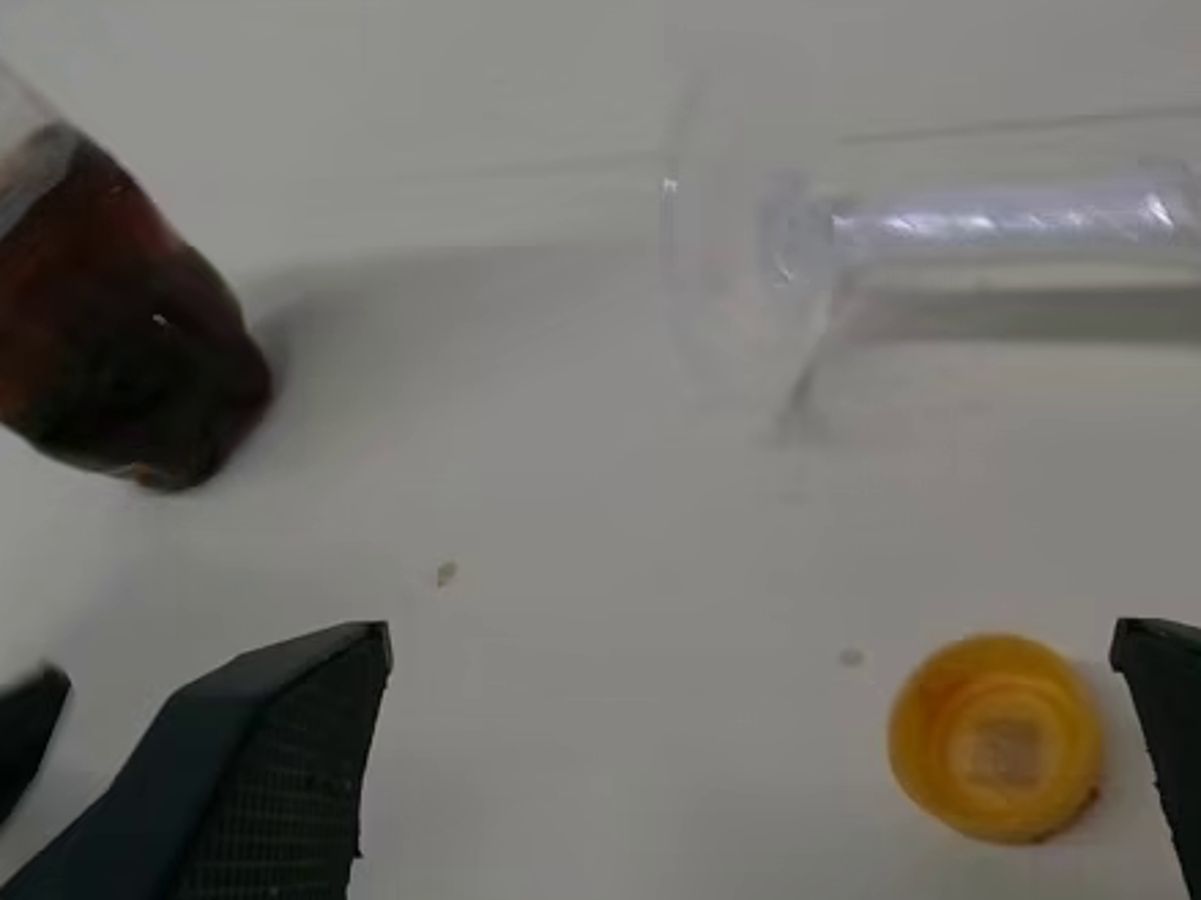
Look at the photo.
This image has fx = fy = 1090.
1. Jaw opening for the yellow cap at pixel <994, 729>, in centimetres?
3.1 cm.
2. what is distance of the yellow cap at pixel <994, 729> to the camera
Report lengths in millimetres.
173 mm.
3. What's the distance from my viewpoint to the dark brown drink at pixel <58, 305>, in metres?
0.262 m.
